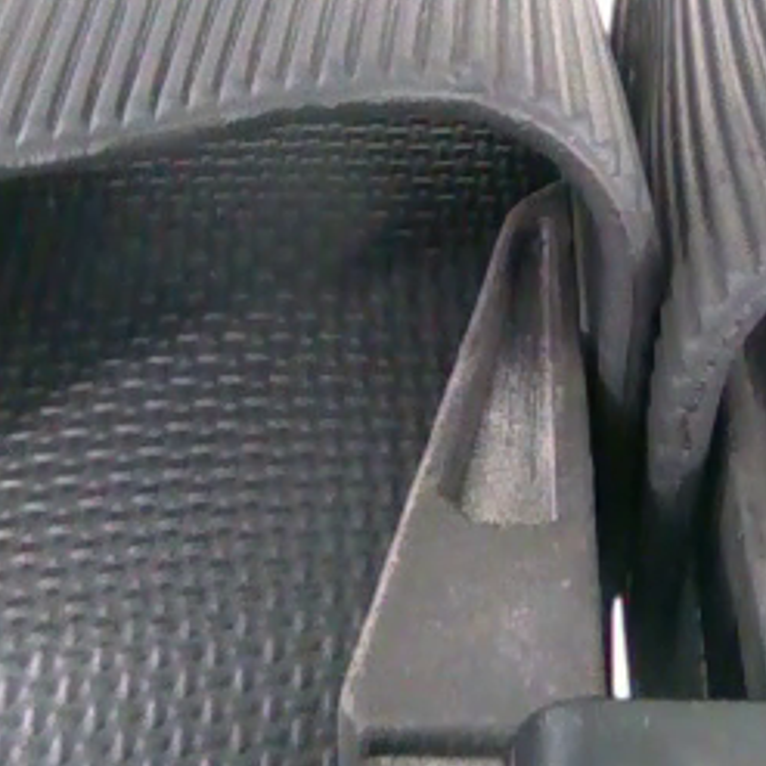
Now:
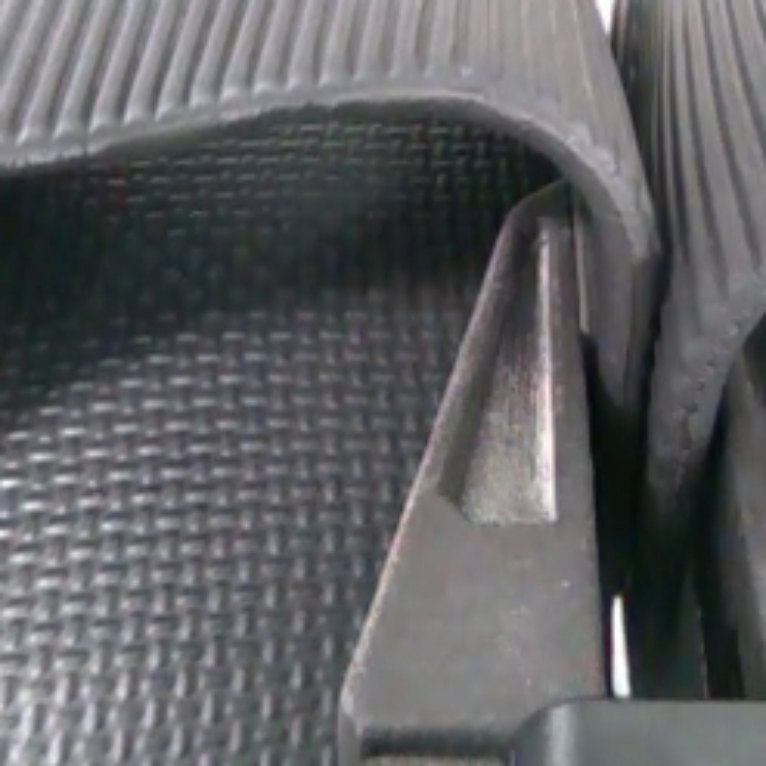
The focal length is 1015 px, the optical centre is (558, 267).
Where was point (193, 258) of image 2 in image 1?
moved
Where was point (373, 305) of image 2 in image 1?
moved
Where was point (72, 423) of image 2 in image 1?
moved
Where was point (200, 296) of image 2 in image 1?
moved
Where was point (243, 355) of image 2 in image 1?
moved
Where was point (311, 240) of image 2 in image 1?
moved
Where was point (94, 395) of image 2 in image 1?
moved
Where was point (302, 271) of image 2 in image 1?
moved
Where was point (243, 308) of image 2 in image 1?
moved
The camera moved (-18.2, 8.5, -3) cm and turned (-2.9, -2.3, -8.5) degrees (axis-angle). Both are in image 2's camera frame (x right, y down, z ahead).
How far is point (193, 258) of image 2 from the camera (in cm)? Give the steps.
In image 1: it moved, so can't triangulate
Estimated depth ≈ 11.5 cm
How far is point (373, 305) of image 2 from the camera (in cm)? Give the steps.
In image 1: it moved, so can't triangulate
Estimated depth ≈ 11.3 cm
